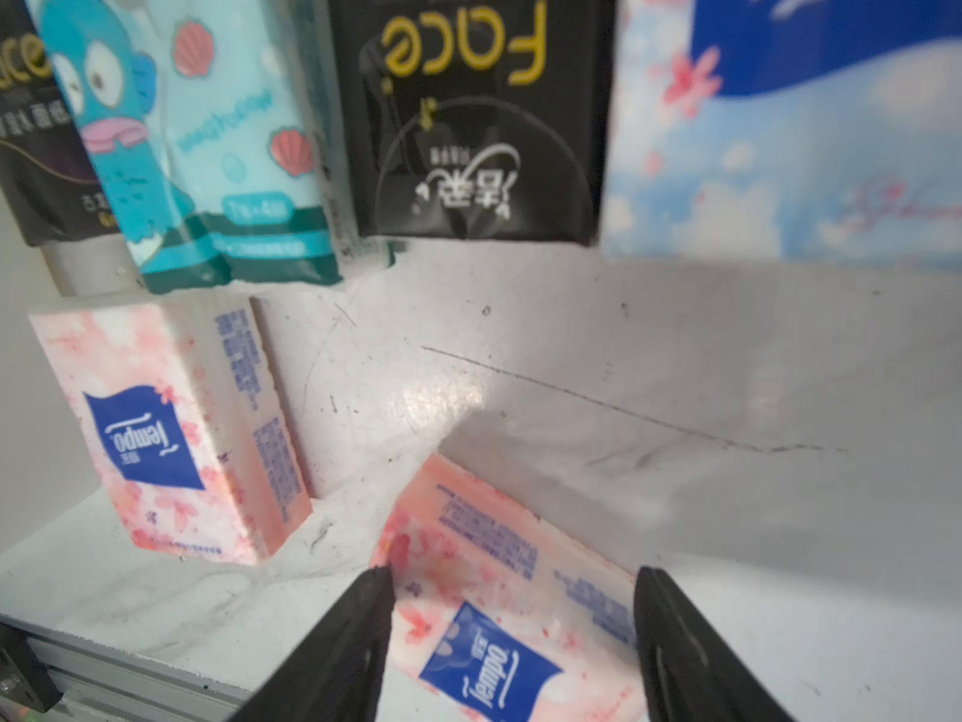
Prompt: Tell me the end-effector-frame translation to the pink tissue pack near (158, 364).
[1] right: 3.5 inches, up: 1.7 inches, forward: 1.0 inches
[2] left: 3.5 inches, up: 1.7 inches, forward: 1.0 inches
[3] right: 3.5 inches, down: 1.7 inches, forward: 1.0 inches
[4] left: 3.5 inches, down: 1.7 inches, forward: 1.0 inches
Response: [2] left: 3.5 inches, up: 1.7 inches, forward: 1.0 inches

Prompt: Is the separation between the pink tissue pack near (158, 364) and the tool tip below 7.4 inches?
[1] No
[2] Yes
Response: [2] Yes

